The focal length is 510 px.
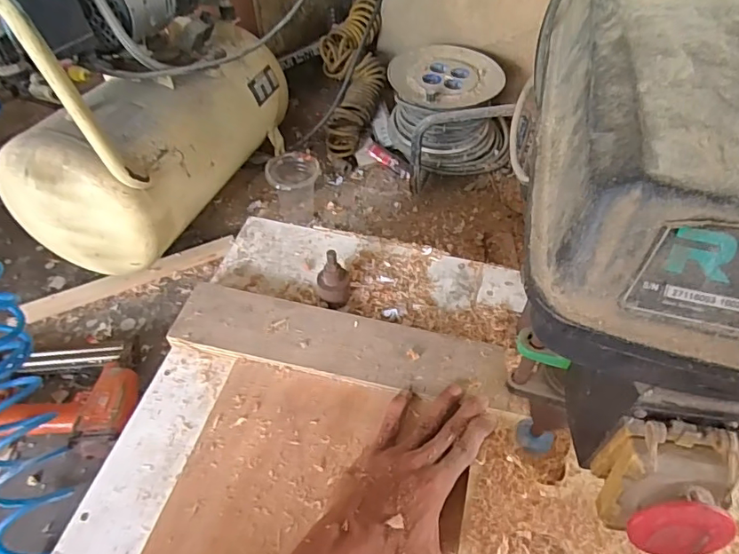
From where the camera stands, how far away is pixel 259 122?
0.93 metres

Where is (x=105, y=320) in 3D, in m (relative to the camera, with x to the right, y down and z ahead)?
(-0.399, 0.064, 0.829)

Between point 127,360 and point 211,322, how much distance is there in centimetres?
28.8

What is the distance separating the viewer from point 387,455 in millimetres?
446

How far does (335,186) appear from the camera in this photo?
1009 millimetres

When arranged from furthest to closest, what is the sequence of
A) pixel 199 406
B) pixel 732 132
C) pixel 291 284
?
pixel 291 284, pixel 199 406, pixel 732 132

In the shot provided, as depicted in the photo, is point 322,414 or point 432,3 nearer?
point 322,414

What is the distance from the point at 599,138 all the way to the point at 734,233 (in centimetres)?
5.7

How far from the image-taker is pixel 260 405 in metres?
0.50

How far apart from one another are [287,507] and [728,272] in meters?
0.40

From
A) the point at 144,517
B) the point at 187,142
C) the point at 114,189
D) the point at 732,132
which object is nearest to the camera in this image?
the point at 732,132

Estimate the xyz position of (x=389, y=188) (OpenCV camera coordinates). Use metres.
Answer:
(0.043, -0.176, 1.010)

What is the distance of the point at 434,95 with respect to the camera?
2.932ft

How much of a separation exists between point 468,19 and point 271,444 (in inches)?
35.58

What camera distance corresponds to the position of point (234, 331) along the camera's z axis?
544mm

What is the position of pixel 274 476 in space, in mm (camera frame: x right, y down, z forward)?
(-81, 173, 464)

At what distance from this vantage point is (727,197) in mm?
154

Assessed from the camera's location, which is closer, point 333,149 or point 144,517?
point 144,517

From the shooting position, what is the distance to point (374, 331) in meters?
0.54

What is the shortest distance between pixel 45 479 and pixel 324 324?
444mm

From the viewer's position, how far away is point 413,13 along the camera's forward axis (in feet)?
3.54

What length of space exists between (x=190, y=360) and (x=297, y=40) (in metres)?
0.87

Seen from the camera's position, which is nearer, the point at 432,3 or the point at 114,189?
the point at 114,189
